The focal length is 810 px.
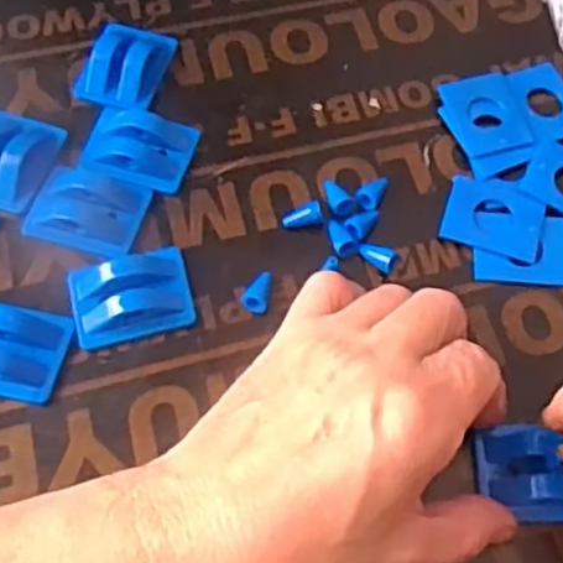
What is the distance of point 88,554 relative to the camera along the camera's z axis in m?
0.23

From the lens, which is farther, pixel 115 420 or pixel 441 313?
pixel 115 420

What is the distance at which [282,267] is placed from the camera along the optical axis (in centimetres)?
33.5

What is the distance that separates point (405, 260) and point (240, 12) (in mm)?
154

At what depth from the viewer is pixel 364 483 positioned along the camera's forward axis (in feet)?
0.74

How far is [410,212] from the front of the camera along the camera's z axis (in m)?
0.35

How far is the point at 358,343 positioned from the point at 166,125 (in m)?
0.15

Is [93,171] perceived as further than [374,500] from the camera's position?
Yes

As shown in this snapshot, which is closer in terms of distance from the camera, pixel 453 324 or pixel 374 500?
pixel 374 500

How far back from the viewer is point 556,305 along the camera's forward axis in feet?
1.07

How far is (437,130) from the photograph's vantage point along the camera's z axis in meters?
0.36

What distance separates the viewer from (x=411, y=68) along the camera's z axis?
1.246ft

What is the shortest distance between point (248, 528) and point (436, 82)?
0.23 m

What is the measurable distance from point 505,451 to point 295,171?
0.482ft

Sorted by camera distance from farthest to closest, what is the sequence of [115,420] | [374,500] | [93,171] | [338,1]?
[338,1] > [93,171] > [115,420] > [374,500]

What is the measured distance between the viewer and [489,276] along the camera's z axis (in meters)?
0.33

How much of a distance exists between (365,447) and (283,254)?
0.13 metres

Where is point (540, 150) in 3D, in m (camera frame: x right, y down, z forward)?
(0.116, -0.059, 0.354)

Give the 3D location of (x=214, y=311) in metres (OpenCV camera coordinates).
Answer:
(-0.026, 0.011, 0.327)

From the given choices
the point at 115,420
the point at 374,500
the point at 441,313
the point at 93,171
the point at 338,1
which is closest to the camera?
the point at 374,500

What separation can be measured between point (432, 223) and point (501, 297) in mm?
43

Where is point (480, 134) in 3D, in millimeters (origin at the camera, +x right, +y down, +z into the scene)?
(90, -67, 359)

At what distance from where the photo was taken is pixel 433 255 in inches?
13.27
